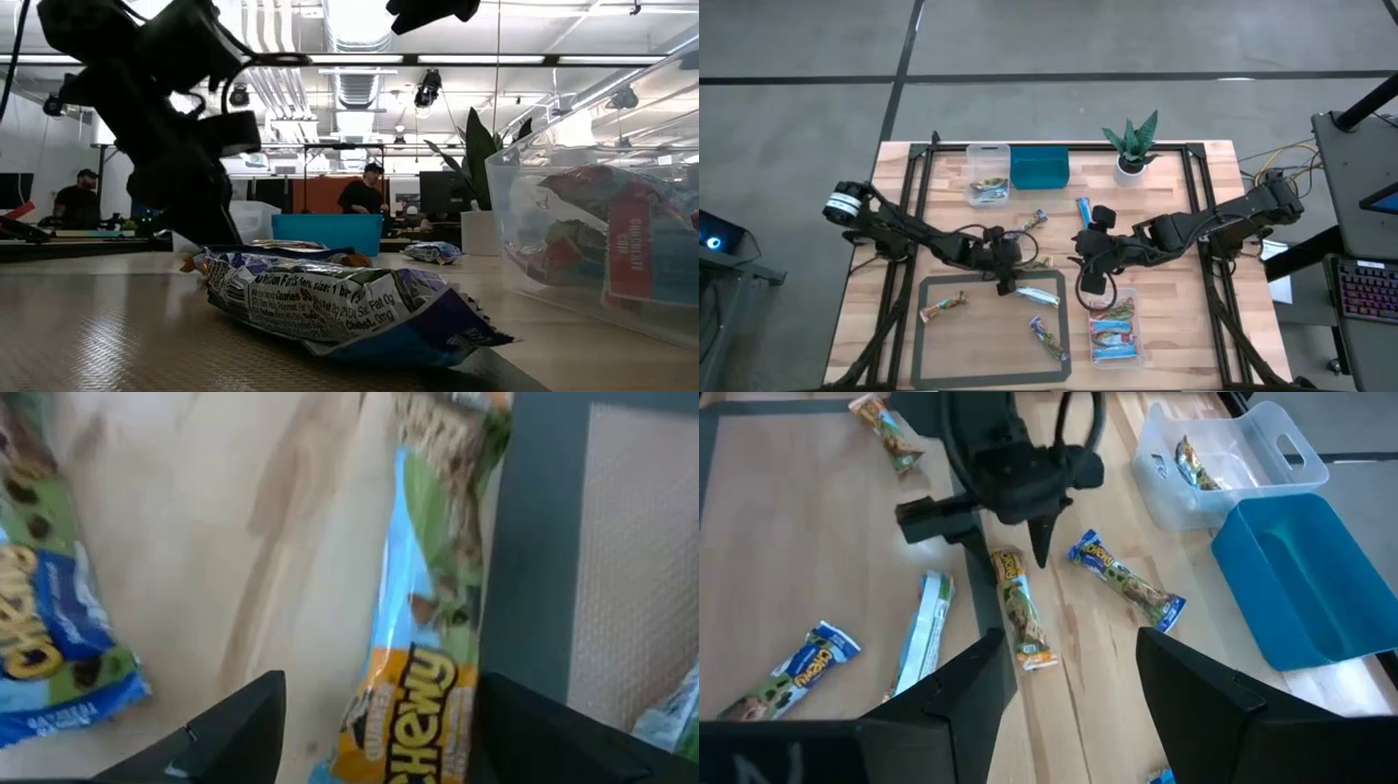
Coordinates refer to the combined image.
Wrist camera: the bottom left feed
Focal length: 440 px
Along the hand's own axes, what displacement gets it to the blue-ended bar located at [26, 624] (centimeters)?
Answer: Roughly 8.4 cm left, 1.9 cm up and 0.4 cm back.
